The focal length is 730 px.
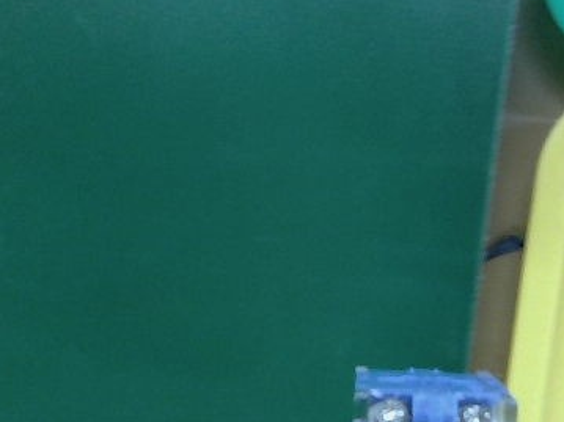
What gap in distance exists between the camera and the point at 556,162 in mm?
240

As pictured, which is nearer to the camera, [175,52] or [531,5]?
[175,52]

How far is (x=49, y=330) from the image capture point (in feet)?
0.657

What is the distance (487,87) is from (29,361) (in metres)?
0.144

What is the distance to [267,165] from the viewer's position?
7.80 inches

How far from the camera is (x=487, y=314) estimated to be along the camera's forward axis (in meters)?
0.271

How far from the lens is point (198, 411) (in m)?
0.202

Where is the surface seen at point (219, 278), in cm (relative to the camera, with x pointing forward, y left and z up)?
(20.0, 1.7, -1.8)

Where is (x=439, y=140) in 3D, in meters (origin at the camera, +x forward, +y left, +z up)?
(0.198, -0.043, 0.019)

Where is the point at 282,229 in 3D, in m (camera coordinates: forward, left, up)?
(0.199, 0.000, -0.005)

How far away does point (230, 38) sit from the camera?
0.196m

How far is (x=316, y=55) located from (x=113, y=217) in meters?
0.068

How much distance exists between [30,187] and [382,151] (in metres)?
0.092

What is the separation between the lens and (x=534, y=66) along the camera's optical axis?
0.870ft

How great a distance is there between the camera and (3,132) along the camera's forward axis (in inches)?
7.76

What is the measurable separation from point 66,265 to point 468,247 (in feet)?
0.356

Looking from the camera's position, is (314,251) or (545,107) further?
(545,107)

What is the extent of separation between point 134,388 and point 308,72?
0.097 metres

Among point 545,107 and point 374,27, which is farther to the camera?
point 545,107

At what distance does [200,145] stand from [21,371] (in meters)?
0.077

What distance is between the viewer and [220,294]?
200 mm
